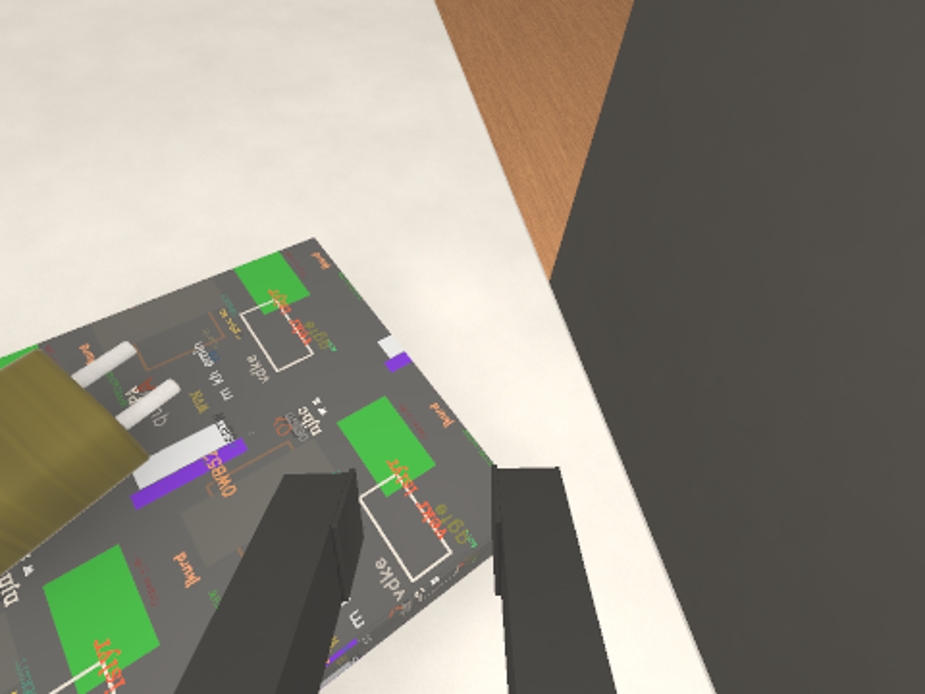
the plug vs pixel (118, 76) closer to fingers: plug
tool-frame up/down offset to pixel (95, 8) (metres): up 0.128
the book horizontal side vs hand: left
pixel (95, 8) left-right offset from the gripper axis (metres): left 0.210
